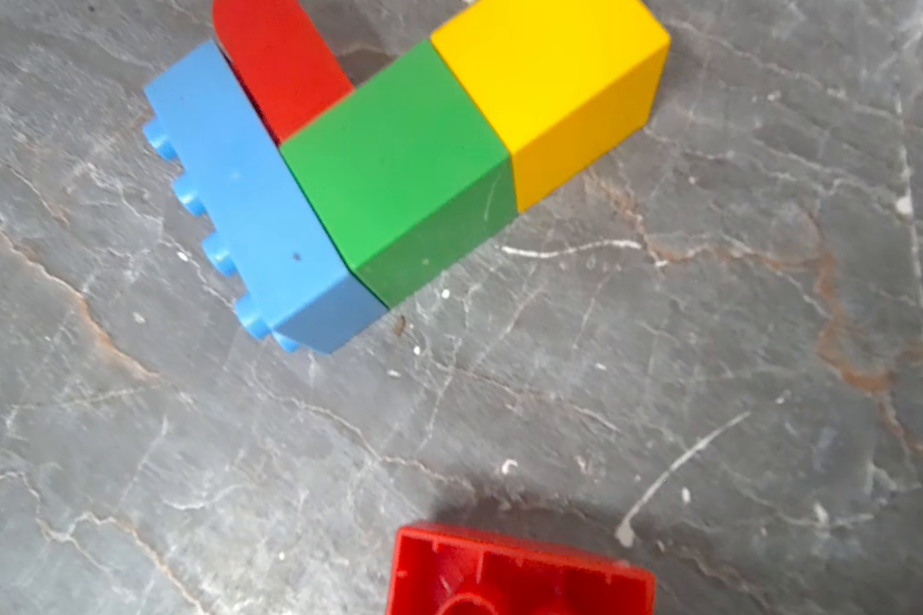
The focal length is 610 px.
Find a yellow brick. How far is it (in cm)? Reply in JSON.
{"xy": [558, 51], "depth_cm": 12.2}
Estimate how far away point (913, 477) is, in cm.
12.6
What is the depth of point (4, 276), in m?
0.17
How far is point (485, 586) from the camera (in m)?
0.12
